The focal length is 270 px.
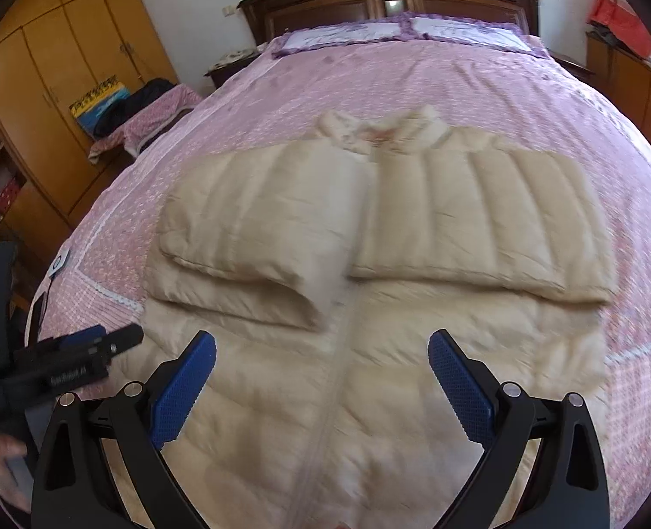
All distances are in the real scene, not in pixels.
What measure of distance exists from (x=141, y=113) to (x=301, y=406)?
5.713 ft

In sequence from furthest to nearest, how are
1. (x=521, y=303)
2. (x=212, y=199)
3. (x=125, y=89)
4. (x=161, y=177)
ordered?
(x=125, y=89) → (x=161, y=177) → (x=212, y=199) → (x=521, y=303)

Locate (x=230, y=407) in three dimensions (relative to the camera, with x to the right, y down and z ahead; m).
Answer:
(-0.066, 0.100, 0.159)

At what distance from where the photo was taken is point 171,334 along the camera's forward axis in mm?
208

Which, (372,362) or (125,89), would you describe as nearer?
(372,362)

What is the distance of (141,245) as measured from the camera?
353 mm

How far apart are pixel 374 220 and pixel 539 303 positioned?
0.484 ft

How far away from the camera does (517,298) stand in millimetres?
154

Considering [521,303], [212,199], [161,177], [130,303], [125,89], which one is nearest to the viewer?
[521,303]

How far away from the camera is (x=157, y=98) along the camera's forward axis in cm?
120.9

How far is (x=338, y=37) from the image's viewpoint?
3.500 feet

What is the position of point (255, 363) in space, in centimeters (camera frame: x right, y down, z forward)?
(-4.9, 7.0, 17.7)

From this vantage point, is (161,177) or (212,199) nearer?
(212,199)

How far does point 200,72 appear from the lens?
177.8 centimetres

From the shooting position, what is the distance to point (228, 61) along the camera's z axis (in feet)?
4.750

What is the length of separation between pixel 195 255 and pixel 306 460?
17.1 centimetres

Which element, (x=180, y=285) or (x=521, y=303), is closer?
(x=521, y=303)

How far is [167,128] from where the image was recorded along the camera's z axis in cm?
133.6

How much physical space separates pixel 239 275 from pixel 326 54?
3.786ft

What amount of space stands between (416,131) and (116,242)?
1.715 ft

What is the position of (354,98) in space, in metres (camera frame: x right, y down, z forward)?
(0.063, -0.353, 0.490)

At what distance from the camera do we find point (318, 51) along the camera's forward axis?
983 millimetres
